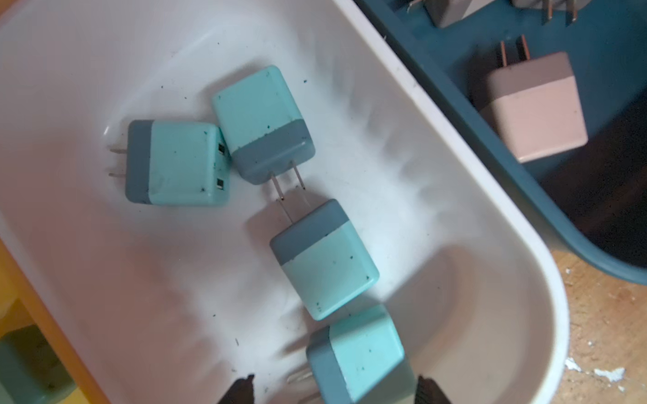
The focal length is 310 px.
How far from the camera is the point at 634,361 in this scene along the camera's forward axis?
0.537ft

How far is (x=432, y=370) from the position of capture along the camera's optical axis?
16.0 cm

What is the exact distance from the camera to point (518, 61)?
181mm

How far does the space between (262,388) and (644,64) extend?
281 mm

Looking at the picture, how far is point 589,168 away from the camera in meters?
0.17

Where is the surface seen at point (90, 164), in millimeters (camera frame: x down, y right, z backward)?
(-20, -135, -183)

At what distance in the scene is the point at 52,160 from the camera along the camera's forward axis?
0.533 feet

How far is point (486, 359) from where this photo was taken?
0.13 metres

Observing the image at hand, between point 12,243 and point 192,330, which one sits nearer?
point 12,243

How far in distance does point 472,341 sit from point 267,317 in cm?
11.0

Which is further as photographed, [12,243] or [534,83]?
[534,83]

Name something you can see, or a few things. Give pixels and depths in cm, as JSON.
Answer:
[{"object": "teal plug", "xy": [362, 361], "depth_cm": 14.7}, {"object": "white tray", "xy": [76, 24], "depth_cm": 14.8}]

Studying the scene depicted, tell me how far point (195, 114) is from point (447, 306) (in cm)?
18.1

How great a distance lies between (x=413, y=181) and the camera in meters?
0.17

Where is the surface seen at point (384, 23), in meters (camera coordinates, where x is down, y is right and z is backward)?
(-0.067, 0.024, -0.126)

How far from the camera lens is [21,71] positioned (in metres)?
0.14

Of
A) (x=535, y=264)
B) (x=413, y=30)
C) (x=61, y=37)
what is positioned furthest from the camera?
(x=413, y=30)

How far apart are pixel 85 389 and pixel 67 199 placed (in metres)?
0.09
